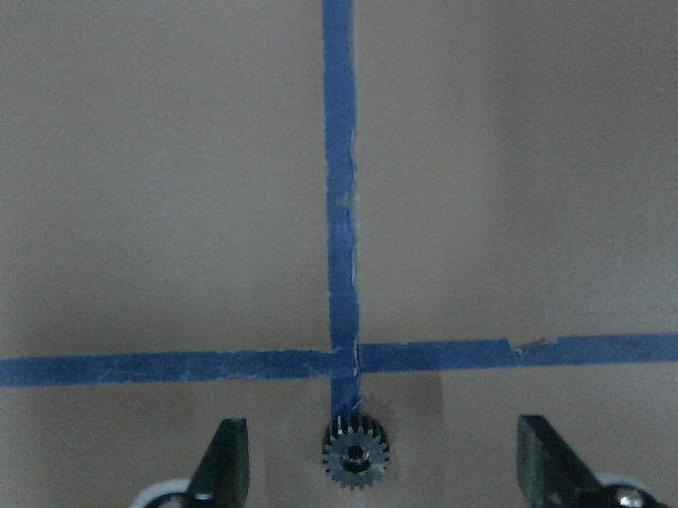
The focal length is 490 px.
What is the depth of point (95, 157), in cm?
15.4
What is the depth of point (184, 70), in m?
0.15
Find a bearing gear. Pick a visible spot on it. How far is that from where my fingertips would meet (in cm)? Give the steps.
Where the fingertips would meet: at (379, 431), depth ≈ 16.0 cm
Bearing gear: at (356, 455), depth ≈ 16.1 cm
Forward = object depth − fingertip depth = 16.1 − 16.0 = 0.1 cm
Right of the fingertips ≈ -0.8 cm
Down from the fingertips ≈ 0.8 cm
Straight-line distance = √(forward² + right² + down²) = √(0.1² + (-0.8)² + 0.8²) = 1.1 cm
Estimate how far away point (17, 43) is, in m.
0.15
